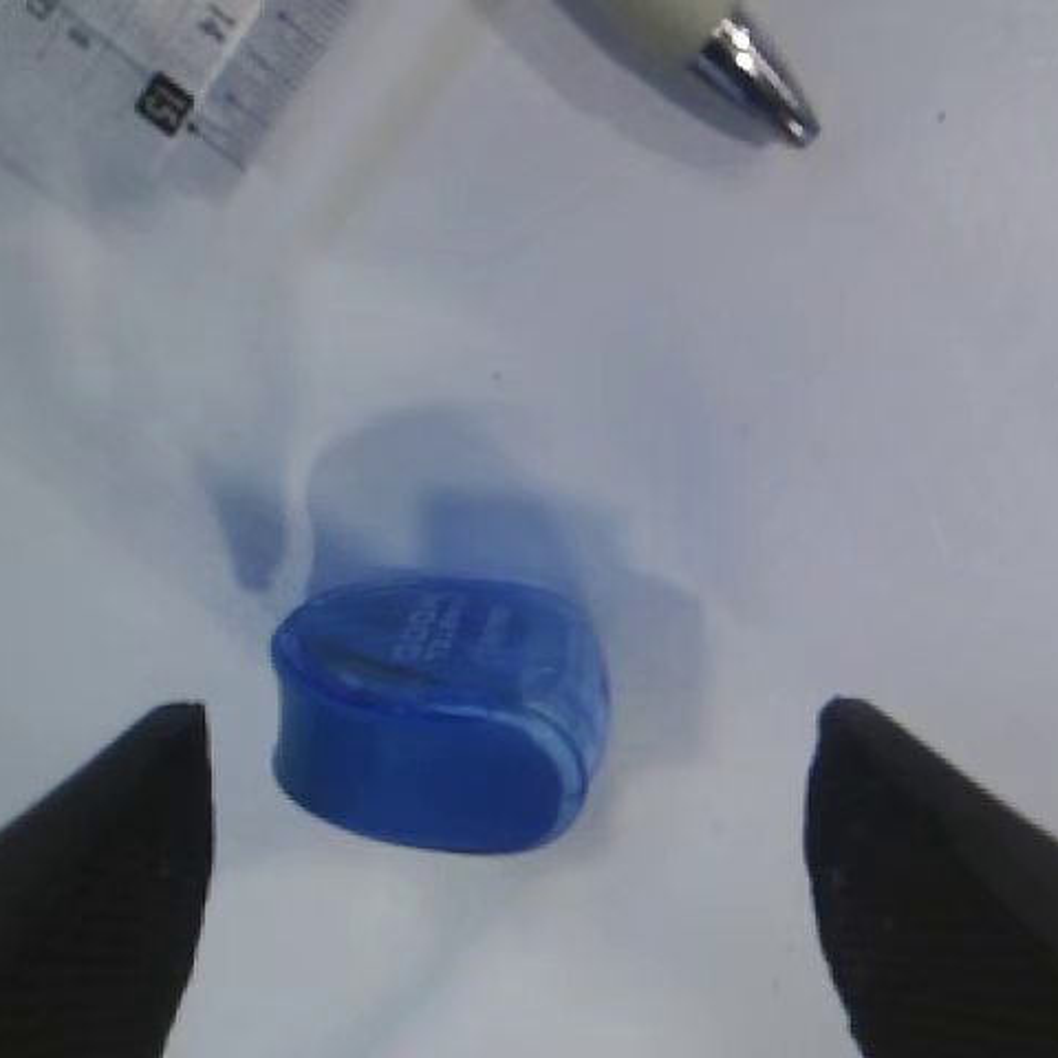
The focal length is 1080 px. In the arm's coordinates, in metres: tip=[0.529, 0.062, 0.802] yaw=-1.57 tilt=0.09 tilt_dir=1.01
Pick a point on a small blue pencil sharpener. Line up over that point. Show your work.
Small blue pencil sharpener: pixel (446, 704)
Going straight down, the gripper lands at: (509, 778)
Error right in the image ≈ -0.006 m
Error up in the image ≈ 0.012 m
Image right, in the arm's axes = (cos(yaw), sin(yaw)) = (cos(-1.57), sin(-1.57)) = (0.001, -1.000)
Image up, in the arm's axes = (-sin(yaw), cos(yaw)) = (1.000, 0.001)
Move = error right · image right + error up · image up = -0.006 · (0.001, -1.000) + 0.012 · (1.000, 0.001) = (0.012, 0.006) m
Goal = tip + move = (0.529, 0.062) + (0.012, 0.006) = (0.541, 0.068) m
Length of the move = √(0.012² + 0.006²) = 0.013 m
Lined up before moving (within 0.02 m)? 0.013 < 0.02, so yes
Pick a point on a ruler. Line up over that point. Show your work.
Ruler: pixel (106, 98)
Going straight down, the gripper lands at: (509, 778)
Error right in the image ≈ -0.049 m
Error up in the image ≈ 0.071 m
Image right, in the arm's axes = (cos(yaw), sin(yaw)) = (cos(-1.57), sin(-1.57)) = (0.001, -1.000)
Image up, in the arm's axes = (-sin(yaw), cos(yaw)) = (1.000, 0.001)
Move = error right · image right + error up · image up = -0.049 · (0.001, -1.000) + 0.071 · (1.000, 0.001) = (0.071, 0.049) m
Goal = tip + move = (0.529, 0.062) + (0.071, 0.049) = (0.600, 0.111) m
Length of the move = √(0.071² + 0.049²) = 0.086 m
Lined up before moving (within 0.02 m)? 0.086 ≥ 0.02, so no
